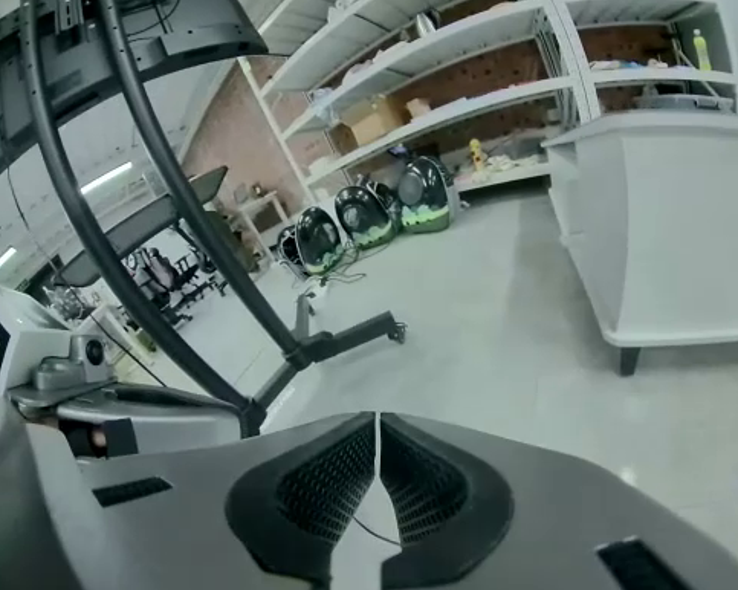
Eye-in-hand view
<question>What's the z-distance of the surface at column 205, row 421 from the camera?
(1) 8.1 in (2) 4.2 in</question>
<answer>2</answer>
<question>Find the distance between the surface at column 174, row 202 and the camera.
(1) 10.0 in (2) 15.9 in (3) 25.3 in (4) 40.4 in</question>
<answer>2</answer>
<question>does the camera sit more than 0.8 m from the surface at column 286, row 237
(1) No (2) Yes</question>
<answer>2</answer>
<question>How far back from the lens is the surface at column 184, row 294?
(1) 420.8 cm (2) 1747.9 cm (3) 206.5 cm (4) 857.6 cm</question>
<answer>1</answer>
